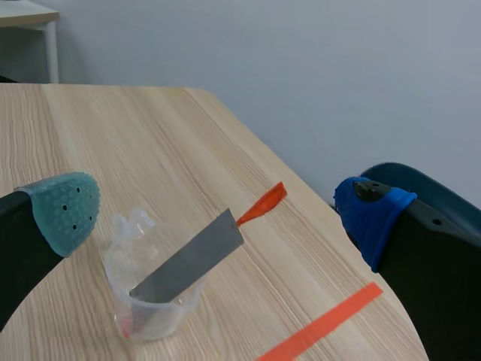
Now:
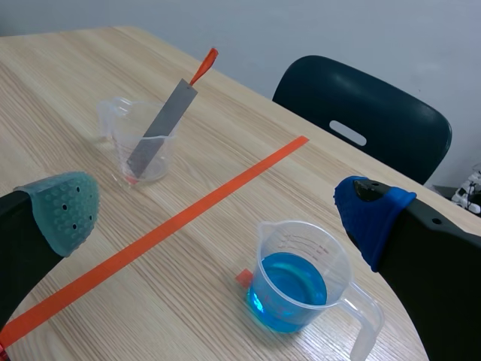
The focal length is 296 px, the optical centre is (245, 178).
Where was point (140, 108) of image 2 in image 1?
[164, 231]
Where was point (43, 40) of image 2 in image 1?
[104, 93]
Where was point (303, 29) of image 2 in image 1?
[384, 119]
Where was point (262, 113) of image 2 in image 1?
[325, 234]
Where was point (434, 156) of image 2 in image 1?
out of view
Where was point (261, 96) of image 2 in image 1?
[326, 206]
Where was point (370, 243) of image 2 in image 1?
on the gripper
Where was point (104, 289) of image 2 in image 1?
out of view
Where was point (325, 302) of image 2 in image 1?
out of view
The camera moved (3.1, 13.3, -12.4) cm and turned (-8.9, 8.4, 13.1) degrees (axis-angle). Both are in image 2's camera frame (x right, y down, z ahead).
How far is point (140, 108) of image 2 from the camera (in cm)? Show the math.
Match in image 1: (164, 231)
Lens distortion: small
Corrected for the turn = (164, 231) rotated by (8.9, -8.4, -13.1) degrees = (127, 209)
Parallax in y = 209 - 108 = 101 px
Pixels from centre = 209 - 178 = 31 px
Depth = (focal length * move down - pixels from centre * move ahead) / parallax = (296 * 13.3 - 31 * (-12.4)) / 101 = (3936.8 - (-384.4)) / 101 = 4321.2 / 101 = 42.8 cm
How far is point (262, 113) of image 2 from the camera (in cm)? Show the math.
Match in image 1: (325, 234)
Lens distortion: small
Corrected for the turn = (325, 234) rotated by (8.9, -8.4, -13.1) degrees = (284, 173)
Parallax in y = 173 - 113 = 60 px
Pixels from centre = 173 - 178 = -5 px
Depth = (focal length * move down - pixels from centre * move ahead) / parallax = (296 * 13.3 - (-5) * (-12.4)) / 60 = (3936.8 - 62) / 60 = 3874.8 / 60 = 64.6 cm
